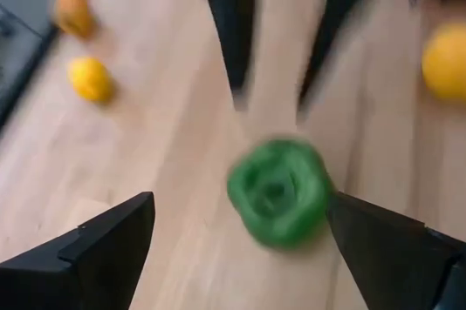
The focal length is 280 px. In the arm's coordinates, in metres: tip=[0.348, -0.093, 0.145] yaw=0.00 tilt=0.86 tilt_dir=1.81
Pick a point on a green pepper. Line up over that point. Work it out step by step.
Green pepper: pixel (279, 186)
Where the gripper would land: (275, 261)
Error right in the picture ≈ 0.013 m
Error up in the picture ≈ 0.039 m
Picture right, in the arm's axes = (cos(yaw), sin(yaw)) = (cos(0.00), sin(0.00)) = (1.000, 0.000)
Picture up, in the arm's axes = (-sin(yaw), cos(yaw)) = (0.000, 1.000)
Move = error right × picture right + error up × picture up = 0.013 × (1.000, 0.000) + 0.039 × (0.000, 1.000) = (0.013, 0.039) m
New position = tip + move = (0.348, -0.093) + (0.013, 0.039) = (0.361, -0.054) m
Length of the move = √(0.013² + 0.039²) = 0.041 m
Lined up before moving (within 0.02 m)? 0.041 ≥ 0.02, so no
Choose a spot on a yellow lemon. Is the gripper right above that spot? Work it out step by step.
Yellow lemon: pixel (458, 51)
Where the gripper would land: (275, 261)
Error right in the picture ≈ 0.160 m
Error up in the picture ≈ 0.141 m
Picture right, in the arm's axes = (cos(yaw), sin(yaw)) = (cos(0.00), sin(0.00)) = (1.000, 0.000)
Picture up, in the arm's axes = (-sin(yaw), cos(yaw)) = (0.000, 1.000)
Move = error right × picture right + error up × picture up = 0.160 × (1.000, 0.000) + 0.141 × (0.000, 1.000) = (0.160, 0.141) m
New position = tip + move = (0.348, -0.093) + (0.160, 0.141) = (0.508, 0.048) m
Length of the move = √(0.160² + 0.141²) = 0.213 m
Lined up (within 0.02 m)? 0.213 ≥ 0.02, so no
